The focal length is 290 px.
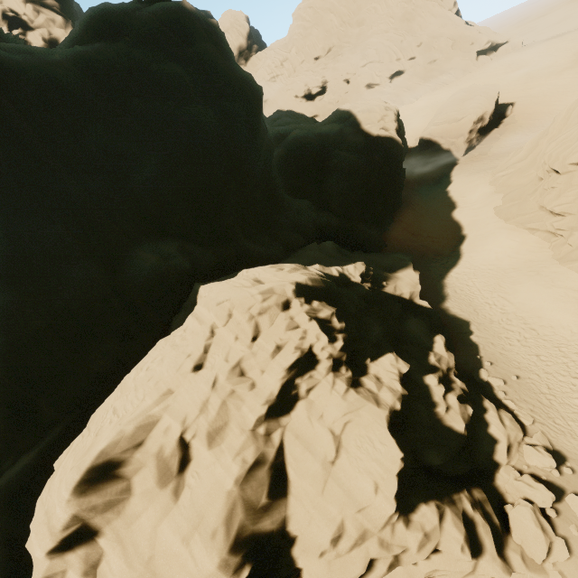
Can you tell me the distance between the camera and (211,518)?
793cm

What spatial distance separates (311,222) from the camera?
2764 centimetres

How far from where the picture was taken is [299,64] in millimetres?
67000

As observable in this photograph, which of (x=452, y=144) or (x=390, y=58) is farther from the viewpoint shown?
(x=390, y=58)

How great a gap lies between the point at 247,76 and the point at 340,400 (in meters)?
24.4

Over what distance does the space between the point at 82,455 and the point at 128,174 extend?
738 inches

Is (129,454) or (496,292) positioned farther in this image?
(496,292)

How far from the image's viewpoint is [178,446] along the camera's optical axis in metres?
9.16

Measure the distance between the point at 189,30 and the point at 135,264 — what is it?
1790cm

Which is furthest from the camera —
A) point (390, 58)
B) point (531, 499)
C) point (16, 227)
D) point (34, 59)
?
point (390, 58)

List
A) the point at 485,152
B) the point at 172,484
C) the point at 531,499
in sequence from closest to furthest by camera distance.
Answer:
1. the point at 172,484
2. the point at 531,499
3. the point at 485,152

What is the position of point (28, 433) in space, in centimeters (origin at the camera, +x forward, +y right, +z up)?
(1352, -1219, -674)

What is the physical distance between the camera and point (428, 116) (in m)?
48.3

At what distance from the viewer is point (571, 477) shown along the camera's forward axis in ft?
39.6

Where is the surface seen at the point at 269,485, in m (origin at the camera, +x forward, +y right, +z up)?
(9.13, -0.61, -6.21)

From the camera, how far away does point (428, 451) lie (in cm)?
1138

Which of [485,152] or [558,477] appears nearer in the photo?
[558,477]

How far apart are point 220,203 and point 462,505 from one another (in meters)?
20.6

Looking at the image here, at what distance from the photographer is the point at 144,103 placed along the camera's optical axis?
1964 centimetres

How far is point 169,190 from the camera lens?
64.5 ft

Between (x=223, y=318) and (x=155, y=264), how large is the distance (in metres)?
8.87

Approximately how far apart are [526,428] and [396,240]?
63.4 feet

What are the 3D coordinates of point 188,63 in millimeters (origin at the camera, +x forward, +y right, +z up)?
(21125, -7361, 16471)
